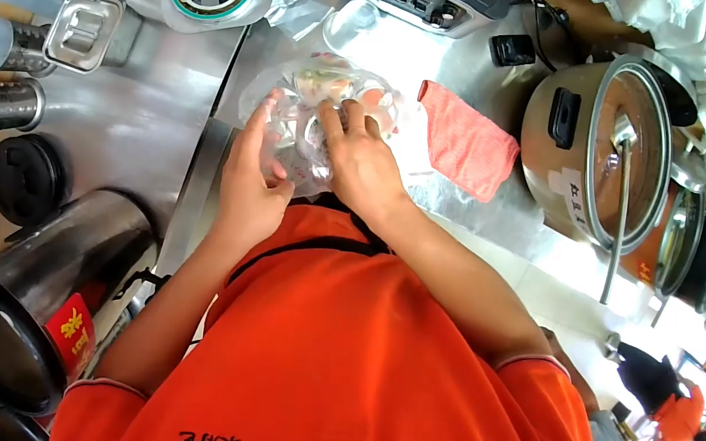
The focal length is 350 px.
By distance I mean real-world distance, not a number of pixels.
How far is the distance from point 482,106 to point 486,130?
0.172 ft

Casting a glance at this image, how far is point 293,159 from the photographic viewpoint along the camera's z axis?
49.8 cm

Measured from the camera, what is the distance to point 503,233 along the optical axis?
30.84 inches

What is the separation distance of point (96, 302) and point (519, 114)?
877 mm

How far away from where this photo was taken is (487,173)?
716mm

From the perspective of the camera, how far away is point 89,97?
2.056ft

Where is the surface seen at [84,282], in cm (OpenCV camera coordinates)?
(-36.3, 9.2, 37.3)

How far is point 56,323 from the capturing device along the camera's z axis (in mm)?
267

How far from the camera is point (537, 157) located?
62.7 cm

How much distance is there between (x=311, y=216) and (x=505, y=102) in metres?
0.51

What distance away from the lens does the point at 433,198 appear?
724 millimetres

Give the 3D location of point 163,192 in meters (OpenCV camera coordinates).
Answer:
(-0.365, -0.054, 0.607)

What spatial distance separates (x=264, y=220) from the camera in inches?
13.97

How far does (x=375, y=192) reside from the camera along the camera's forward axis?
0.41 meters

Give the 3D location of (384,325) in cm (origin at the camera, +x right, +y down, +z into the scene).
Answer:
(3.4, 10.3, 33.8)

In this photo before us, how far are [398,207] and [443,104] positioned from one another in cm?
35.0

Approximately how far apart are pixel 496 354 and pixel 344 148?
11.91 inches
